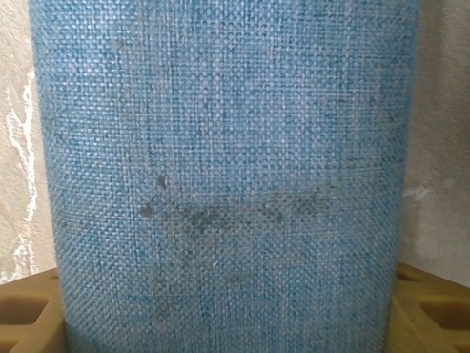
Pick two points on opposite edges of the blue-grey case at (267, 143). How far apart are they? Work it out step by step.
Real span ≈ 5.7 cm
Edges: (44, 143), (406, 143)
Span in pixels = 406 − 44 = 362 px
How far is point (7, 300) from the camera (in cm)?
7.1
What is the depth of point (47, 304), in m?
0.069
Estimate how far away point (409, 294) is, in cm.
7.2
